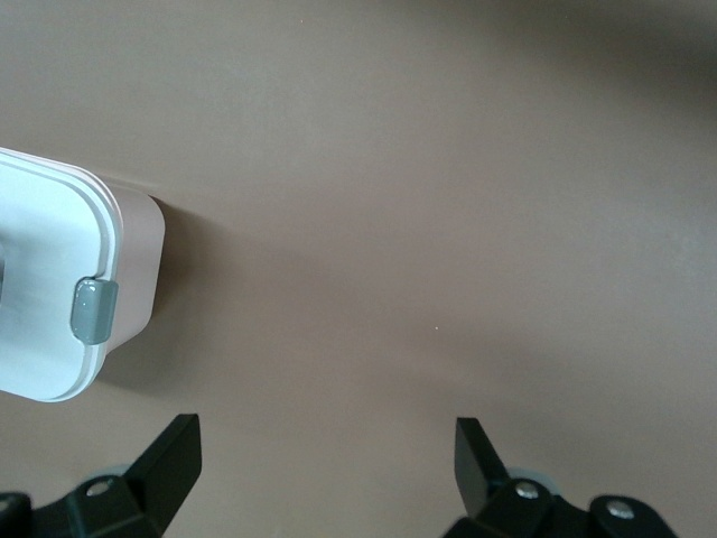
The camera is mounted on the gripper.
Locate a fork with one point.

not in this picture

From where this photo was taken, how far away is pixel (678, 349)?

52.3 cm

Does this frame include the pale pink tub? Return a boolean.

true

